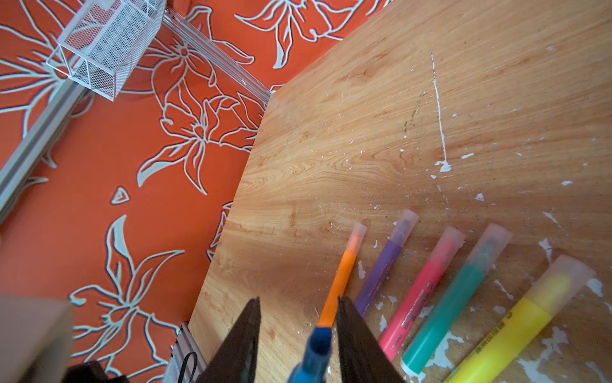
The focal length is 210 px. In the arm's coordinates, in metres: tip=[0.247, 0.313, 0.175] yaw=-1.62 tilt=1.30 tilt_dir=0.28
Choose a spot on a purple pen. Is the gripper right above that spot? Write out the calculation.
Purple pen: at (370, 289)
Where the gripper would land: (438, 334)
Gap right in the picture ≈ -0.052 m
Gap up in the picture ≈ 0.041 m
Picture right, in the arm's axes = (cos(yaw), sin(yaw)) = (cos(-1.62), sin(-1.62)) = (-0.049, -0.999)
Picture up, in the arm's axes = (-sin(yaw), cos(yaw)) = (0.999, -0.049)
Move = gap right · picture right + gap up · picture up = -0.052 · (-0.049, -0.999) + 0.041 · (0.999, -0.049) = (0.044, 0.050) m
Target = tip + move = (0.247, 0.313) + (0.044, 0.050) = (0.291, 0.363) m
Length of the move = √(0.044² + 0.050²) = 0.067 m
Lined up (within 0.02 m)? 0.067 ≥ 0.02, so no
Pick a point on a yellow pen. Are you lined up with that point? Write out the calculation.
Yellow pen: at (472, 369)
Where the gripper would land: (438, 334)
Gap right in the picture ≈ 0.015 m
Gap up in the picture ≈ -0.021 m
Picture right, in the arm's axes = (cos(yaw), sin(yaw)) = (cos(-1.62), sin(-1.62)) = (-0.049, -0.999)
Picture up, in the arm's axes = (-sin(yaw), cos(yaw)) = (0.999, -0.049)
Move = gap right · picture right + gap up · picture up = 0.015 · (-0.049, -0.999) + (-0.021) · (0.999, -0.049) = (-0.022, -0.014) m
Target = tip + move = (0.247, 0.313) + (-0.022, -0.014) = (0.225, 0.299) m
Length of the move = √((-0.022)² + (-0.014)²) = 0.026 m
Lined up (within 0.02 m)? 0.026 ≥ 0.02, so no
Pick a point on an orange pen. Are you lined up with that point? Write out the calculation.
Orange pen: at (358, 236)
Where the gripper would land: (438, 334)
Gap right in the picture ≈ -0.054 m
Gap up in the picture ≈ 0.098 m
Picture right, in the arm's axes = (cos(yaw), sin(yaw)) = (cos(-1.62), sin(-1.62)) = (-0.049, -0.999)
Picture up, in the arm's axes = (-sin(yaw), cos(yaw)) = (0.999, -0.049)
Move = gap right · picture right + gap up · picture up = -0.054 · (-0.049, -0.999) + 0.098 · (0.999, -0.049) = (0.101, 0.049) m
Target = tip + move = (0.247, 0.313) + (0.101, 0.049) = (0.348, 0.362) m
Length of the move = √(0.101² + 0.049²) = 0.112 m
Lined up (within 0.02 m)? 0.112 ≥ 0.02, so no
